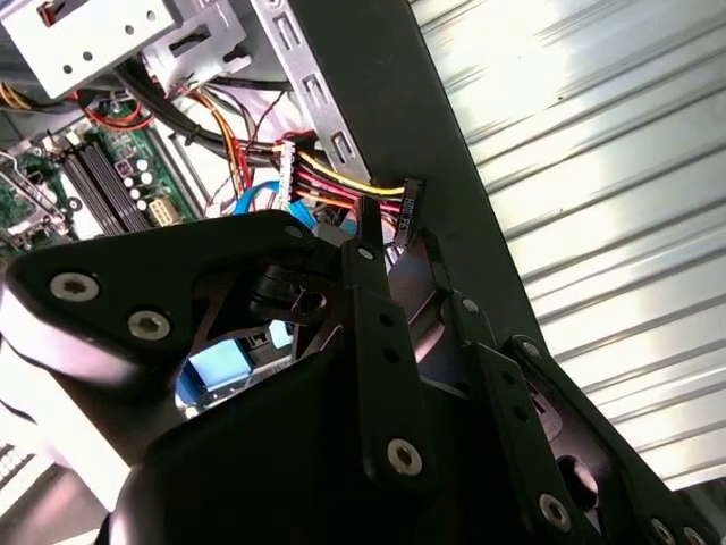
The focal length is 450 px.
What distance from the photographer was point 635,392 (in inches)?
15.27

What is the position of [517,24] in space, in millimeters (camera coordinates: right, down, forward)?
(106, -166, 301)

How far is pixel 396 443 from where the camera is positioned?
66 mm

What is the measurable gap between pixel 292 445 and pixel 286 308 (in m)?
0.05

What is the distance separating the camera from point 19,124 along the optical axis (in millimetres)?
338

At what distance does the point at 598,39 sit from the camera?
30.0 centimetres

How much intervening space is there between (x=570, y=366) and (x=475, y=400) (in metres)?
0.34

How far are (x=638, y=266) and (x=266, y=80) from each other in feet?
1.04

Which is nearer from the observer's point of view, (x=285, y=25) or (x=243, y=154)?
(x=285, y=25)

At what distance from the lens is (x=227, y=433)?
6.4 centimetres

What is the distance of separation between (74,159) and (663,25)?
420mm

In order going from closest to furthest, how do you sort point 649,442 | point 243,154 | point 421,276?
point 421,276 < point 243,154 < point 649,442

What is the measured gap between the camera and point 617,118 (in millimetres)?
315

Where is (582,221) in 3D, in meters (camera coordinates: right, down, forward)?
(0.169, -0.037, 0.342)

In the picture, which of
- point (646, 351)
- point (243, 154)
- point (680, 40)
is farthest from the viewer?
point (646, 351)

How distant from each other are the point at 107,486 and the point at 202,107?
280 millimetres

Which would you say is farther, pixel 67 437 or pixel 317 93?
pixel 317 93

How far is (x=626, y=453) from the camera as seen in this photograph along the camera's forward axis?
94 millimetres

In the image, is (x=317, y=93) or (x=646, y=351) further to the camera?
(x=646, y=351)

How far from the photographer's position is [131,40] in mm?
168

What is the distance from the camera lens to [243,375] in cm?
21.9

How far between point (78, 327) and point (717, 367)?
468 millimetres

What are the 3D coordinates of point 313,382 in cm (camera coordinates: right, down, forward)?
(-0.9, 2.0, 8.0)
